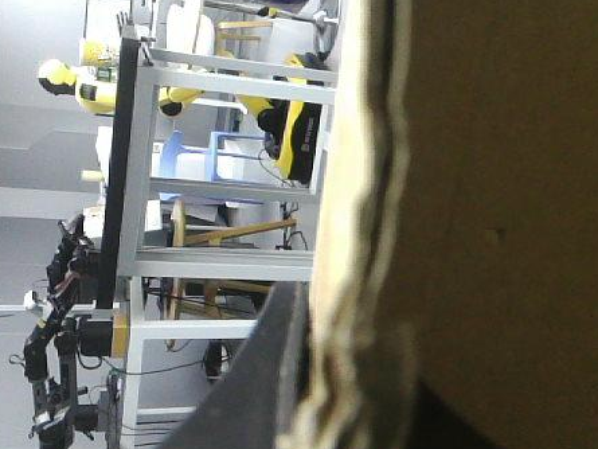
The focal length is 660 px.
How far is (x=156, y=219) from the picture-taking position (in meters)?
3.618

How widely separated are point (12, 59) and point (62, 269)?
3.094m

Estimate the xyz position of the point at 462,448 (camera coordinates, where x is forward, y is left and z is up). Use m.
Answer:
(0.070, -0.017, -0.022)

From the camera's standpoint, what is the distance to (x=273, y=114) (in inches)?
142.12

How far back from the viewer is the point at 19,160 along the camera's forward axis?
5174 mm

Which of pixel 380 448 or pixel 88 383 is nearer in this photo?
pixel 380 448

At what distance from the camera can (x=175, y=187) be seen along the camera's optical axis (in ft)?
10.393

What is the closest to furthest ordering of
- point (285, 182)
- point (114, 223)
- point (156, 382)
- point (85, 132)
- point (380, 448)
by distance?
point (380, 448) → point (114, 223) → point (156, 382) → point (285, 182) → point (85, 132)

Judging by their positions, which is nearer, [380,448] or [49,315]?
[380,448]

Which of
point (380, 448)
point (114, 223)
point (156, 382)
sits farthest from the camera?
point (156, 382)

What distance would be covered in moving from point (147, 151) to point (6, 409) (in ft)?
7.114

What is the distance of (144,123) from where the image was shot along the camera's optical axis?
1852 millimetres

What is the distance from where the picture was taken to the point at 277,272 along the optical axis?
7.060 feet

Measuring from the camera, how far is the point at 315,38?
362.1cm

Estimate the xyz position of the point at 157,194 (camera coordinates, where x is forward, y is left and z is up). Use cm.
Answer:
(351.1, 74.2, 16.1)

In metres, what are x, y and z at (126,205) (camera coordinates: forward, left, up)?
(1.885, 0.484, 0.056)

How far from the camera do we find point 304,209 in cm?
361.5

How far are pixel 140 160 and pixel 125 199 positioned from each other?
0.385 ft

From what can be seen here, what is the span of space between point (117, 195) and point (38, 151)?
3686mm

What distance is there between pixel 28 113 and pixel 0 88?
266mm

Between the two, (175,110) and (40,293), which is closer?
(40,293)

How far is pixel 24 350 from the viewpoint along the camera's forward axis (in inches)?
78.69

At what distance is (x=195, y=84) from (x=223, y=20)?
322.3cm
